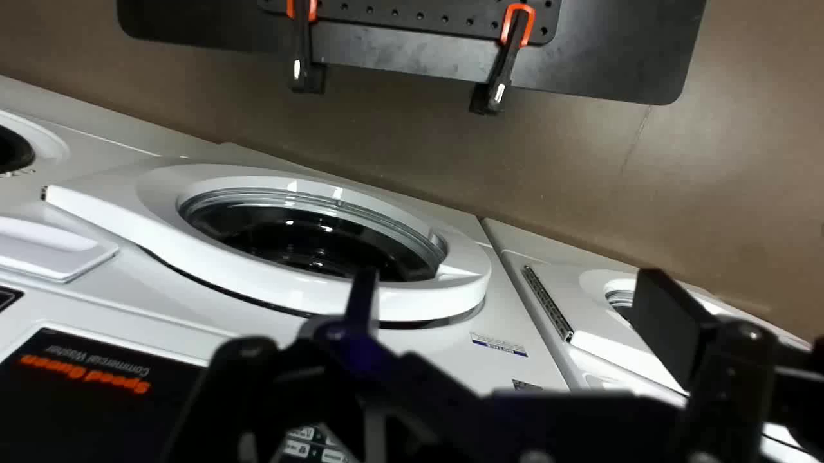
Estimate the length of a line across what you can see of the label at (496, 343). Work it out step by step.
Actual span ≈ 7.5 cm
Opposite edges: (471, 337), (525, 351)
Span in the image = sqrt((525 - 471)^2 + (351 - 337)^2) = 56 px
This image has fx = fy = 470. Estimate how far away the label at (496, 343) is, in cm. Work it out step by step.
Distance from the camera = focal length * actual span / span in the image = 470 * 7.5 / 56 = 62.9 cm
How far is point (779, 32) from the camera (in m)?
1.15
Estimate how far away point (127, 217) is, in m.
0.54
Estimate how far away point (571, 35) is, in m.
0.56
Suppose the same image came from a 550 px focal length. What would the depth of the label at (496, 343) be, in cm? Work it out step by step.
Distance from the camera = focal length * actual span / span in the image = 550 * 7.5 / 56 = 73.7 cm
